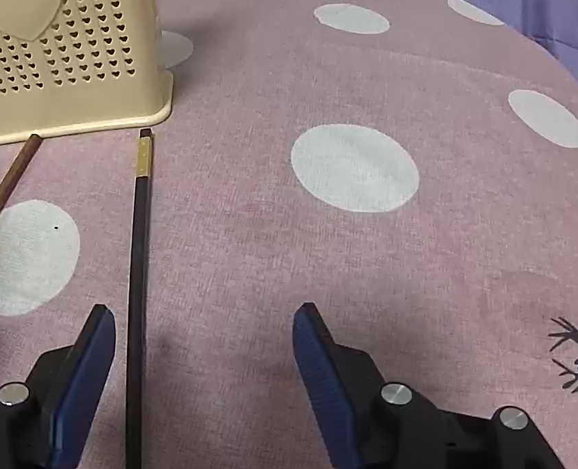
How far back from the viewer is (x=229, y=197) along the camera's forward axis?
206 mm

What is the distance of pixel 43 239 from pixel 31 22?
117 millimetres

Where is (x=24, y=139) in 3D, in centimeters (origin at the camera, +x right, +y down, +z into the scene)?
(-16.8, -6.1, 22.7)

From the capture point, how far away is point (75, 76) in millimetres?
203

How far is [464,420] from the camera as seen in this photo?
0.08 meters

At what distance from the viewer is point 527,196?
219 millimetres

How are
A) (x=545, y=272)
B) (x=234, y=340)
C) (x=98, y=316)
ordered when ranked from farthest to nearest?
(x=545, y=272), (x=234, y=340), (x=98, y=316)

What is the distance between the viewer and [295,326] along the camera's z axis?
0.12m

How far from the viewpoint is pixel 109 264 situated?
0.18 meters

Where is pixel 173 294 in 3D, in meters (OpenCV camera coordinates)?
(-0.048, 0.026, 0.172)

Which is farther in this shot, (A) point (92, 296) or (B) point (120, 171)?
(B) point (120, 171)

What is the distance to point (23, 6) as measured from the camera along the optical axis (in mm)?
159

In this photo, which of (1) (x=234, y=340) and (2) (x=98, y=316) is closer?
(2) (x=98, y=316)

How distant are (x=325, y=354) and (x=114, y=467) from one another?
91mm

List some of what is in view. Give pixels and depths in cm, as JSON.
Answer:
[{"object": "black chopstick", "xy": [139, 283], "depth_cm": 17.1}, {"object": "table", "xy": [444, 92], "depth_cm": 27.9}]

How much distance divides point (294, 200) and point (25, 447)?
6.55 inches

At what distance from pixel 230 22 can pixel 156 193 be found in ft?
0.69

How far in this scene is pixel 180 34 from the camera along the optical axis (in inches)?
12.51
